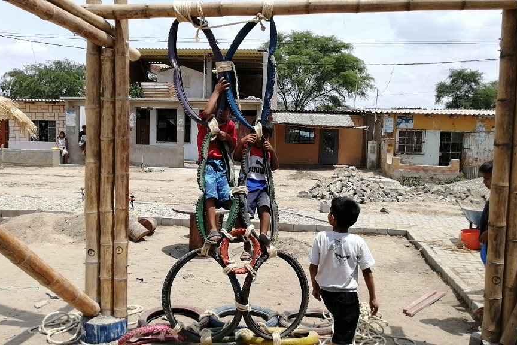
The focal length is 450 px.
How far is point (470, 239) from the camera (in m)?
7.031
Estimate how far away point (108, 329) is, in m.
3.799
